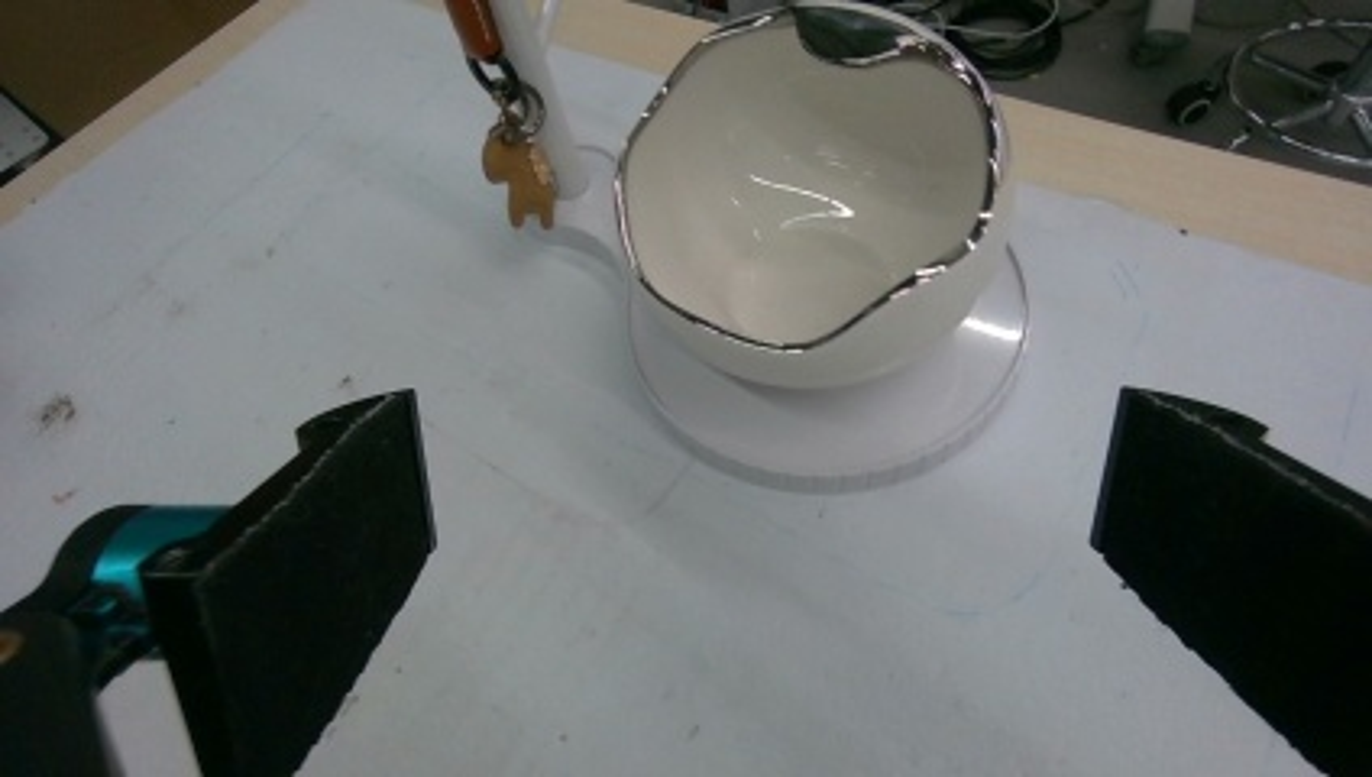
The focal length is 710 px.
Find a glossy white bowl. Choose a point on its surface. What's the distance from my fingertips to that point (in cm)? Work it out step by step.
Where the fingertips would meet: pixel (740, 428), depth: about 11.2 cm
Glossy white bowl: pixel (813, 182), depth: about 29.4 cm
Forward = object depth - fingertip depth = 29.4 - 11.2 = 18.2 cm
Right of the fingertips: about 4.5 cm
Down from the fingertips: about -9.2 cm
Total distance = sqrt(forward^2 + right^2 + down^2) = sqrt(18.2^2 + 4.5^2 + (-9.2)^2) = 20.9 cm
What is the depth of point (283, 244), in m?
0.388
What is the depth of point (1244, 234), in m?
0.307
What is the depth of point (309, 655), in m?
0.067
